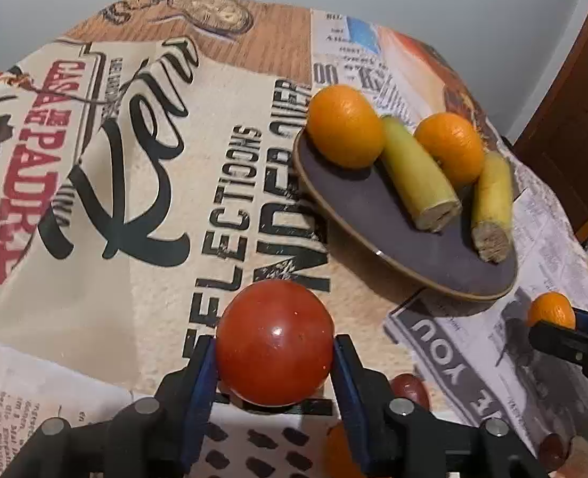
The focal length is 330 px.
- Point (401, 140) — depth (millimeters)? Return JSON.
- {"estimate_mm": 236}
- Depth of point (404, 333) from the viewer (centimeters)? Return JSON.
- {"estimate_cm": 16.8}
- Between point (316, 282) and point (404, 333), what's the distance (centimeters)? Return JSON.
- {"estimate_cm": 5.7}
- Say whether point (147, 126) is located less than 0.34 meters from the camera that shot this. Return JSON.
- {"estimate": true}
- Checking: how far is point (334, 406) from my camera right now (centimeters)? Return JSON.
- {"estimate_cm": 13.4}
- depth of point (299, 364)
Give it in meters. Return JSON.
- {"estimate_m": 0.101}
